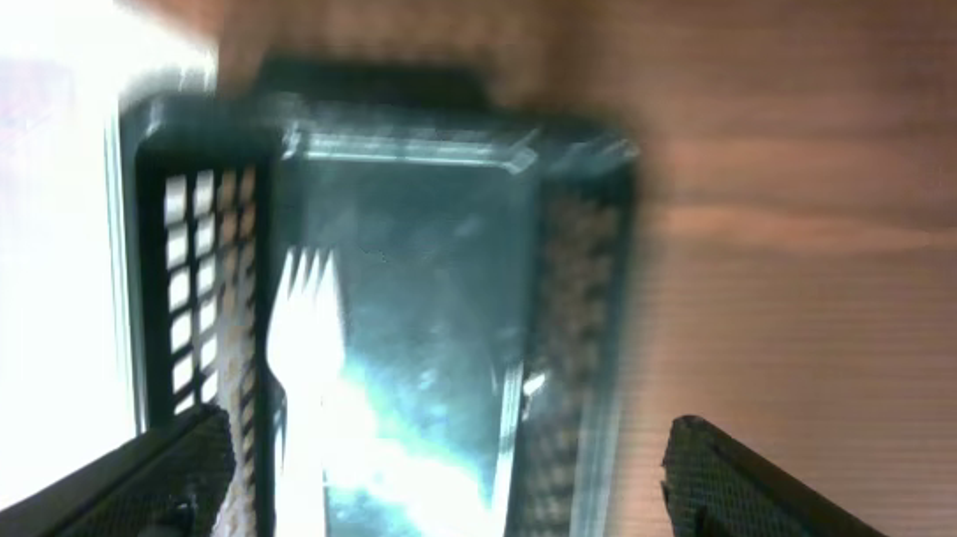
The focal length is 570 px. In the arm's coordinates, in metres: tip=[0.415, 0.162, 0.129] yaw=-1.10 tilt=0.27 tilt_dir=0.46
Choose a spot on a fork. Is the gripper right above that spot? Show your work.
Fork: at (305, 321)
Going straight down, the gripper lands at: (444, 282)
Gap right in the image ≈ -0.054 m
Gap up in the image ≈ -0.015 m
Image right, in the arm's axes = (cos(yaw), sin(yaw)) = (cos(-1.10), sin(-1.10)) = (0.454, -0.891)
Image up, in the arm's axes = (-sin(yaw), cos(yaw)) = (0.891, 0.454)
Move = gap right × image right + gap up × image up = -0.054 × (0.454, -0.891) + (-0.015) × (0.891, 0.454) = (-0.038, 0.041) m
New position = tip + move = (0.415, 0.162) + (-0.038, 0.041) = (0.377, 0.203) m
Distance to move = √((-0.038)² + 0.041²) = 0.056 m
Lined up (within 0.02 m)? 0.056 ≥ 0.02, so no
